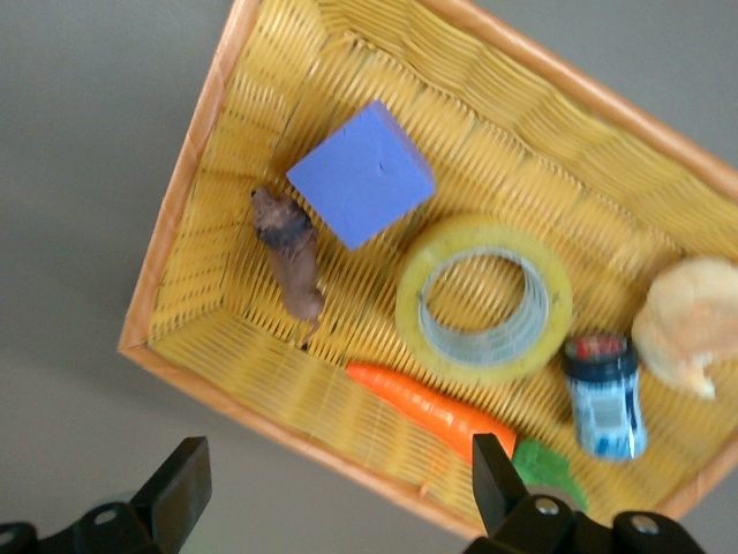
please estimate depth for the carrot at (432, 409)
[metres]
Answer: 0.342
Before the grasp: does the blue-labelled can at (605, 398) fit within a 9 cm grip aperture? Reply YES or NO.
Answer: YES.
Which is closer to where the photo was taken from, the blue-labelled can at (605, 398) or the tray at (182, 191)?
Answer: tray
